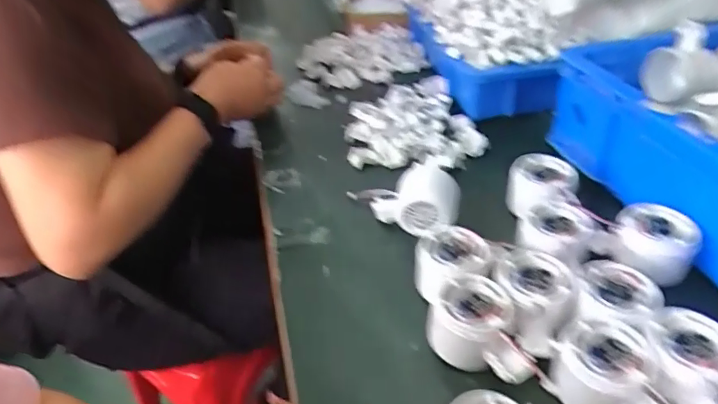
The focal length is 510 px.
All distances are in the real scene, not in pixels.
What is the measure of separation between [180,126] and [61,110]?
0.125 m

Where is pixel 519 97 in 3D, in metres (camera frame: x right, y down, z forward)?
(0.222, -0.144, 0.705)

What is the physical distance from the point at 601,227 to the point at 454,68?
32.1 cm

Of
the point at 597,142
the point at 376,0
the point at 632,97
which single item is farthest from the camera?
the point at 376,0

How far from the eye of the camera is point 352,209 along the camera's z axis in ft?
1.843

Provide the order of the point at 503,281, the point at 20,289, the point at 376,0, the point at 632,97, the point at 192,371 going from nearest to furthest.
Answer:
the point at 503,281 → the point at 632,97 → the point at 20,289 → the point at 192,371 → the point at 376,0

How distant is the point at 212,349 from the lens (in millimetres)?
700

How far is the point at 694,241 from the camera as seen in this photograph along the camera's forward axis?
43.7 centimetres

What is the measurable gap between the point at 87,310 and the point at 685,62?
765 millimetres

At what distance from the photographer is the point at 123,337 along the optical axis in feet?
2.208

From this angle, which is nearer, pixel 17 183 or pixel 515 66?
pixel 17 183

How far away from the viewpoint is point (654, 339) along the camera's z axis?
0.362 metres

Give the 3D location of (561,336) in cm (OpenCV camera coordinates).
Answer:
(14.7, 9.8, 37.0)

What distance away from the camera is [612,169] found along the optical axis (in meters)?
0.544

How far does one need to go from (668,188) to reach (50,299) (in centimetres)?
70.5

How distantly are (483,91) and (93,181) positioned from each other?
471 mm

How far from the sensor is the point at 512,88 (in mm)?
675

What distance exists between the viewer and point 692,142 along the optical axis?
1.431 ft

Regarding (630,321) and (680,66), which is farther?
(680,66)

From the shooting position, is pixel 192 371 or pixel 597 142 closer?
pixel 597 142

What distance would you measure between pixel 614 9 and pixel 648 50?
2.86 inches

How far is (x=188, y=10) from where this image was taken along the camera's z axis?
1.348 metres

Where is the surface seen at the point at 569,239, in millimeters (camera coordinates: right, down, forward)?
(180, 32, 437)
